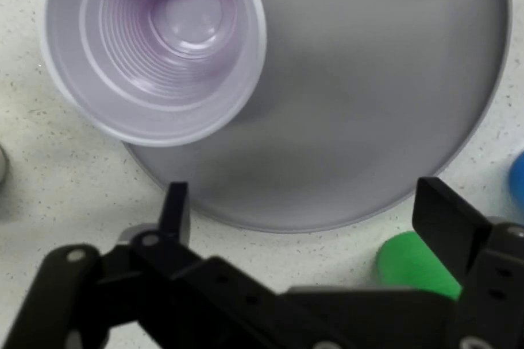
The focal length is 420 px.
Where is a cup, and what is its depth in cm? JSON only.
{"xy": [154, 20], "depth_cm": 27.8}
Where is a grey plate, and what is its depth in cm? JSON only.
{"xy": [389, 16], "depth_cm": 27.2}
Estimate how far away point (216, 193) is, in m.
0.331
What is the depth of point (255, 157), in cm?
31.9
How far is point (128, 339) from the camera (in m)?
0.411
